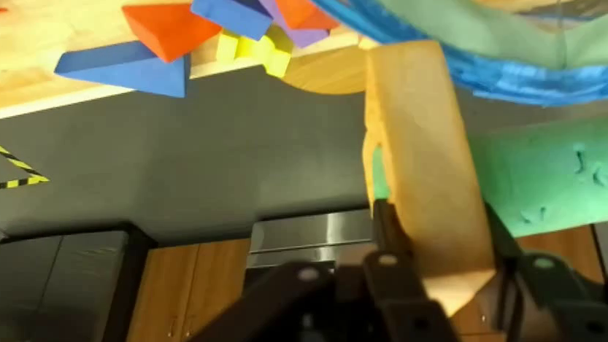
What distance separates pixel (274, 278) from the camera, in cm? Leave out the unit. 11.8
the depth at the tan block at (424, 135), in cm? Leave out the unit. 16.0
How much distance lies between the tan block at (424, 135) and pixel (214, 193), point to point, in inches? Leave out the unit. 99.8
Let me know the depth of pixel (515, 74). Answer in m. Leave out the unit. 0.286
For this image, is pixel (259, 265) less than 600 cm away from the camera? yep
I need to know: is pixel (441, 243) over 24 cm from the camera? nope
